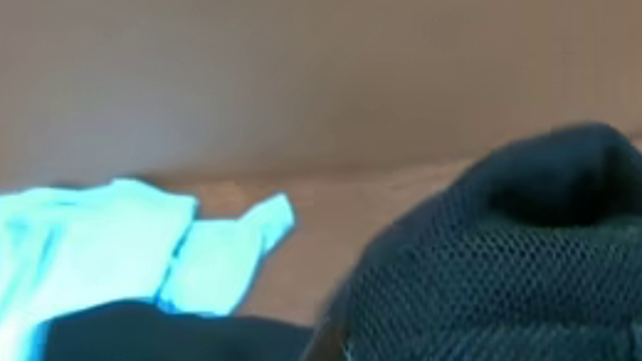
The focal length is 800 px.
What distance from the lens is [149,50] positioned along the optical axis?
581 millimetres

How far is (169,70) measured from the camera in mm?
602

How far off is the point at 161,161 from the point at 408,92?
236 mm

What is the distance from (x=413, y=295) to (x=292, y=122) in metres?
0.581

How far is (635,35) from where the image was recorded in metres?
0.569

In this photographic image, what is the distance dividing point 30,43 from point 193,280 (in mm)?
234

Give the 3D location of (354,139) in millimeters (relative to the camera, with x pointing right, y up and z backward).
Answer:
(30, 36, -689)

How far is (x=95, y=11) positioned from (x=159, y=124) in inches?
5.74

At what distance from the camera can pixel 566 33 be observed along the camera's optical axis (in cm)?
56.4

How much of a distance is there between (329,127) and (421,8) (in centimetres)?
16.2

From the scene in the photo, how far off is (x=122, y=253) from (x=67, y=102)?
14.4cm

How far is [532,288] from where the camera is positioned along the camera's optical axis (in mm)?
87

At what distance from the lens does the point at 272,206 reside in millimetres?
704

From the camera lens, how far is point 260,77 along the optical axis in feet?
1.995

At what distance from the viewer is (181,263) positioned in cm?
70.3

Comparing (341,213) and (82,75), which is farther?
(341,213)

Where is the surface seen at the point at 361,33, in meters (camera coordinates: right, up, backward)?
(0.029, 0.104, -0.561)

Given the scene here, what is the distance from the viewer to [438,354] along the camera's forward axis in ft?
0.274

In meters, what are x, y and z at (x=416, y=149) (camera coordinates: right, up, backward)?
(0.084, 0.028, -0.701)
